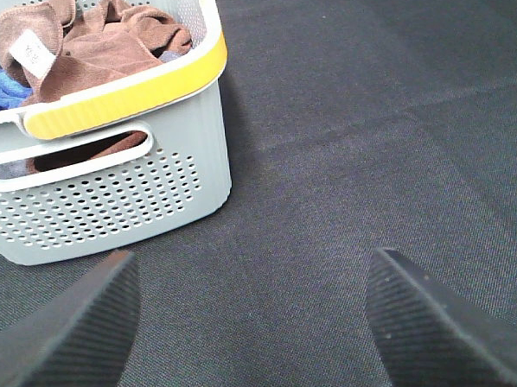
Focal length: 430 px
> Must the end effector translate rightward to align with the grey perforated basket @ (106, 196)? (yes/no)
no
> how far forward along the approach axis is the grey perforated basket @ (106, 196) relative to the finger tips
The approach depth from the fingertips to the grey perforated basket @ (106, 196) is about 22.0 centimetres.
